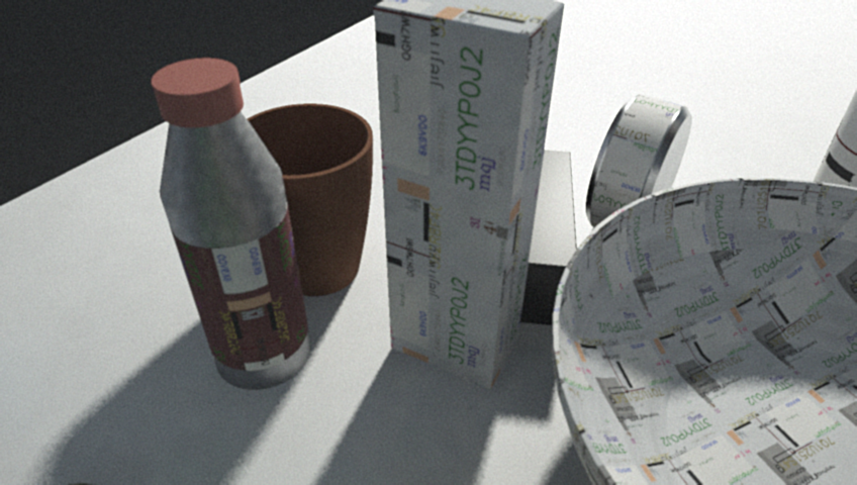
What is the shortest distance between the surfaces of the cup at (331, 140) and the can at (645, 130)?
12 cm
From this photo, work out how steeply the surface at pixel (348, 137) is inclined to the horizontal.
85 degrees
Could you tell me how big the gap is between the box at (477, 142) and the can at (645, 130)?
9 cm
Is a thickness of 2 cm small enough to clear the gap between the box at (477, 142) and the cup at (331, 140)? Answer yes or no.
yes
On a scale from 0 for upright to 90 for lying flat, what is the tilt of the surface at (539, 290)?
0 degrees
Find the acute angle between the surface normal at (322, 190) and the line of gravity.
87 degrees
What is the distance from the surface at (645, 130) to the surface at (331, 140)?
17 cm
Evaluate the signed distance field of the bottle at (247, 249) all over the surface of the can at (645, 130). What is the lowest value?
17 cm
